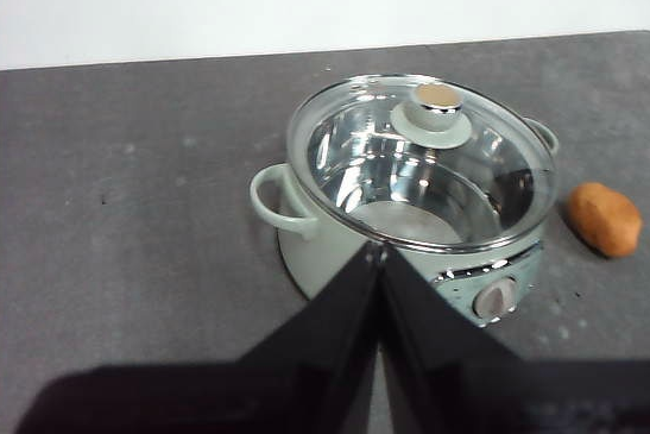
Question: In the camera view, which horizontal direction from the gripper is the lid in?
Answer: right

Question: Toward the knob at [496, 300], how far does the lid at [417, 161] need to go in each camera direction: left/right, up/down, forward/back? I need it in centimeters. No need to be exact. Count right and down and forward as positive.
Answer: +5, +10, -16

